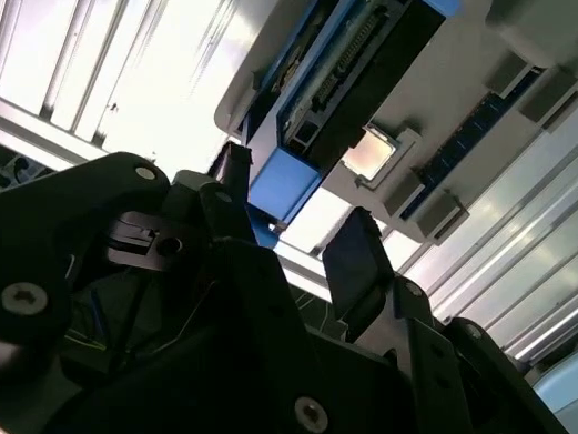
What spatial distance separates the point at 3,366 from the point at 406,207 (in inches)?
11.90

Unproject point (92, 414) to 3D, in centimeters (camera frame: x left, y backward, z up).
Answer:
(2.7, -5.9, -2.8)

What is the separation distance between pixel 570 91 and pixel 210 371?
312mm

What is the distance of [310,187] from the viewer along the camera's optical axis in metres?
0.17

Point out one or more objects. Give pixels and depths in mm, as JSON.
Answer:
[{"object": "processor chip", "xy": [369, 154], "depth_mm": 322}]

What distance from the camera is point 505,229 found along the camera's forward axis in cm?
38.5

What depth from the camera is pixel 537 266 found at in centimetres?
40.7

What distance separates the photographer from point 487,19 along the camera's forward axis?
169mm

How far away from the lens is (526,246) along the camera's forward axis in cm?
39.7

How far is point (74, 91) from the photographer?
307 mm

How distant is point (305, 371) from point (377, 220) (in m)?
0.31

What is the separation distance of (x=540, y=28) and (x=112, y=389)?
177mm

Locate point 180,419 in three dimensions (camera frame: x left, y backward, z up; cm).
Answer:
(1.6, -6.5, -3.0)

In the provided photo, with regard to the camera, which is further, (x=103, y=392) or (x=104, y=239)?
(x=104, y=239)

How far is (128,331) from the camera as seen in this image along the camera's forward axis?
1245 mm

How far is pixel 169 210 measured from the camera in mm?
109

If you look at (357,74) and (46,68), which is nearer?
(357,74)

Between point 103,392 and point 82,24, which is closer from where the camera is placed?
point 103,392
